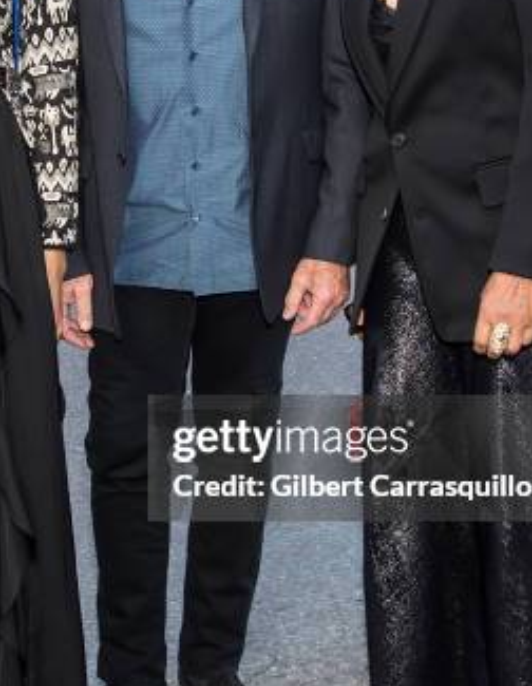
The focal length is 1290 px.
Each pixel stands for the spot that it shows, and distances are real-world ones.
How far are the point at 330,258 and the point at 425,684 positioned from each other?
0.86m

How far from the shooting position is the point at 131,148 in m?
2.70

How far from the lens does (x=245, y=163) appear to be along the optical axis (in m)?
2.72

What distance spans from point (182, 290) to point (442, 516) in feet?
2.37

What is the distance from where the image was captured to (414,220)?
241cm

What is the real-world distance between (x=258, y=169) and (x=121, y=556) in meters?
0.91

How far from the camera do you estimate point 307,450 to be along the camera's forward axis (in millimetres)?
3983

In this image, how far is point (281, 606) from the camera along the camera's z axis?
3426 mm

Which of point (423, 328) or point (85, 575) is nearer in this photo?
point (423, 328)

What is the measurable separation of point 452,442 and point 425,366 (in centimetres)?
16

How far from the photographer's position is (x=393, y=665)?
2.59 m

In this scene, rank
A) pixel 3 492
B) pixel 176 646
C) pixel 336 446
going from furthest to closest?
pixel 336 446 > pixel 176 646 > pixel 3 492

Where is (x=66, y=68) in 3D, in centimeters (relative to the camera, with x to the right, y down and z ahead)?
(-39, -53, 246)

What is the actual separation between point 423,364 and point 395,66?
1.87ft

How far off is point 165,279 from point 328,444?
1.48 metres

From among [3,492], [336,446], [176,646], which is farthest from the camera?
[336,446]

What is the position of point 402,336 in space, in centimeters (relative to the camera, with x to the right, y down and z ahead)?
(26, -1, 250)

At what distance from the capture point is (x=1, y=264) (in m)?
2.38

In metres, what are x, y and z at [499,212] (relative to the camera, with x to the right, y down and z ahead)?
(0.41, -0.23, 2.31)

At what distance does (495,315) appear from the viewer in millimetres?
2288

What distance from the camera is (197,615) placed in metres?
2.98

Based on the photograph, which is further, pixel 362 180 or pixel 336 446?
pixel 336 446
